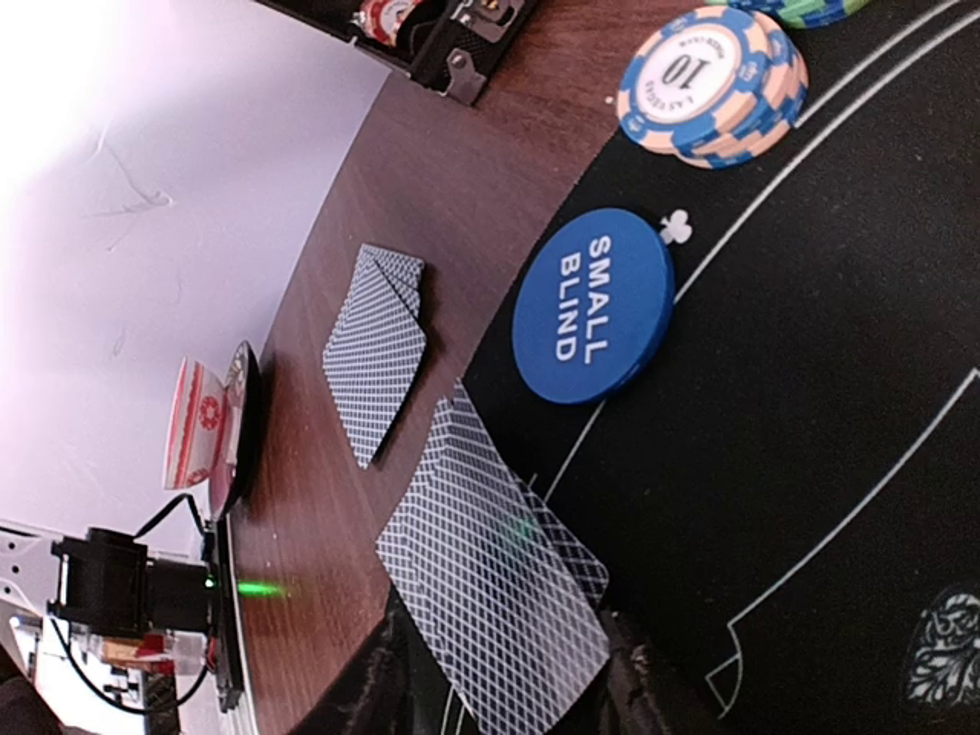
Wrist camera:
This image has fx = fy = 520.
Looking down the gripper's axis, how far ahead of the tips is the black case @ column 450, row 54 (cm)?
16.4 centimetres
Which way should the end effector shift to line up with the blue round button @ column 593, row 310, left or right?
right
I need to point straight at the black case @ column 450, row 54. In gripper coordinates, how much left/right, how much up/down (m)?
left: 0.022 metres, up: 0.129 metres
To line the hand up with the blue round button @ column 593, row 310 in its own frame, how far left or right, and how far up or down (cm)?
right: 2.0 centimetres, up: 5.1 centimetres
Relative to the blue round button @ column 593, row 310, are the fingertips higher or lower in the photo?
lower
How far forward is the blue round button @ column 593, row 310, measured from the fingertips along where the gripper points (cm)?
5.0 centimetres
